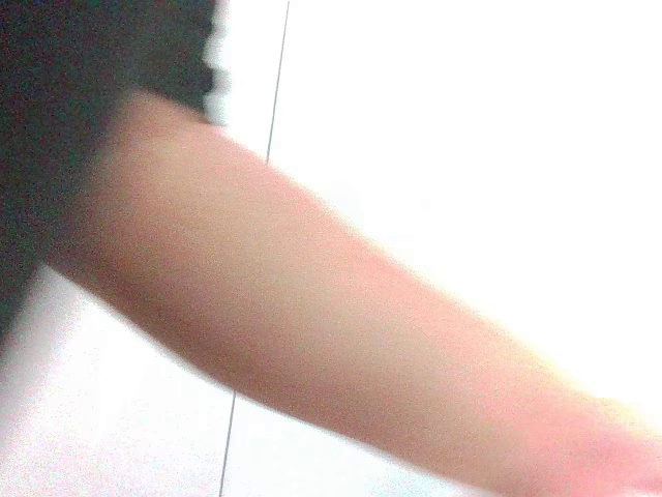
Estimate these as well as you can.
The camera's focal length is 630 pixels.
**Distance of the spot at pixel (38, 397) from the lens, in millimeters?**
687 mm

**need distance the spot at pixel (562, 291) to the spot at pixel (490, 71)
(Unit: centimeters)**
19.9 cm

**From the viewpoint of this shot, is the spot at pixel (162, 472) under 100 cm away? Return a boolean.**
true

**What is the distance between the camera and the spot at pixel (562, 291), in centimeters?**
53.4 cm

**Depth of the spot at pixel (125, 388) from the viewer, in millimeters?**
653 mm

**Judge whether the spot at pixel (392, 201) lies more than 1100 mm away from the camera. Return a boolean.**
false

